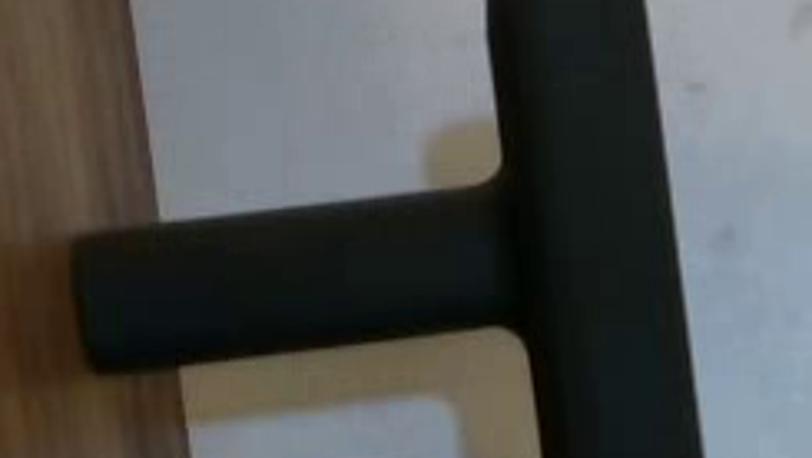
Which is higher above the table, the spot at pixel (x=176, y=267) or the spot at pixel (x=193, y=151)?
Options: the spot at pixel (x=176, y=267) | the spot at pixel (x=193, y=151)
the spot at pixel (x=176, y=267)
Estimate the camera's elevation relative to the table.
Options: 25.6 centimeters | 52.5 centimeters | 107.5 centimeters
25.6 centimeters
